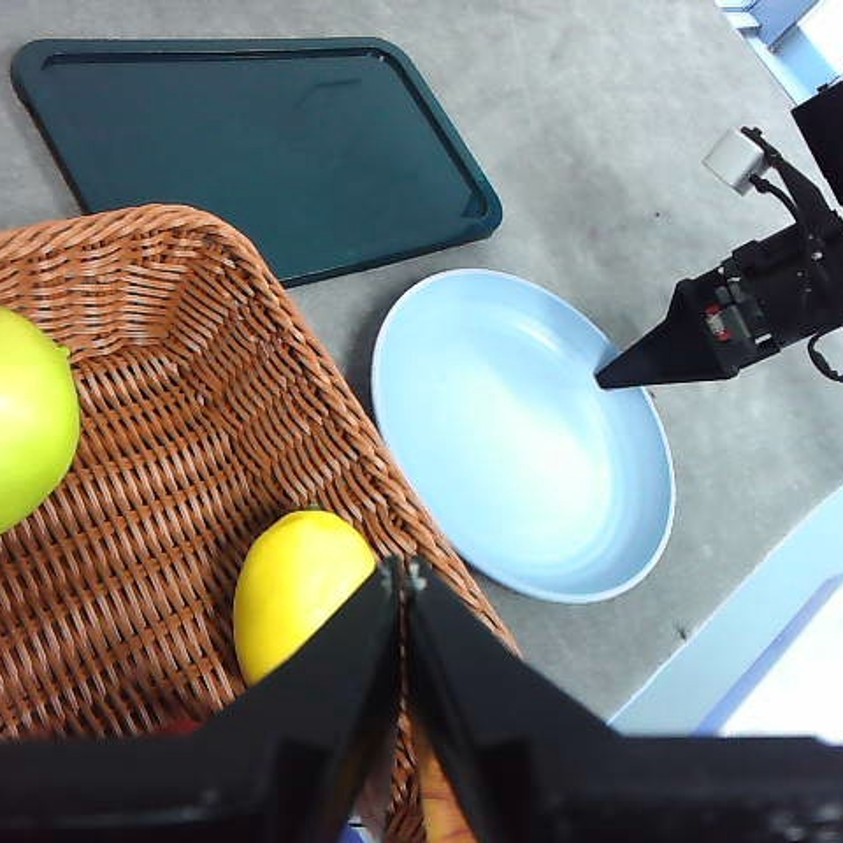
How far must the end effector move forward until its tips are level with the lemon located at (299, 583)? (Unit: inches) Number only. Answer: 5.2
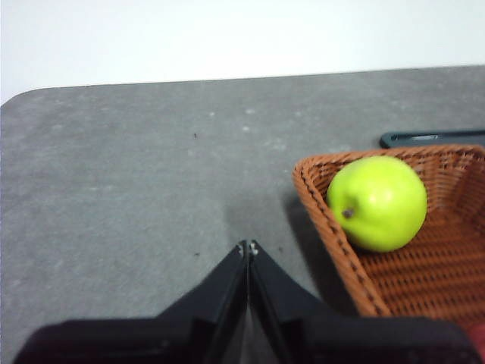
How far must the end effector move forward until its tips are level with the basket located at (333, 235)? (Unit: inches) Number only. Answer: 3.2
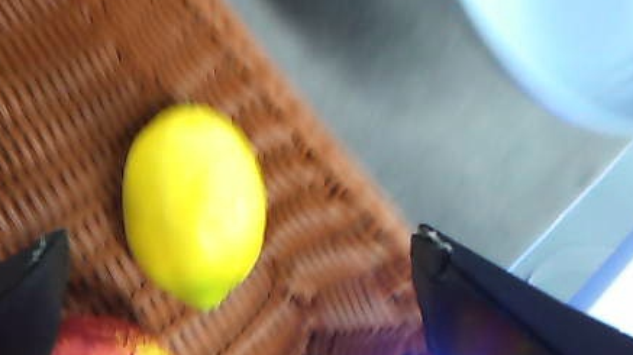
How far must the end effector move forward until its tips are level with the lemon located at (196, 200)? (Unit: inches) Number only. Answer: 4.0
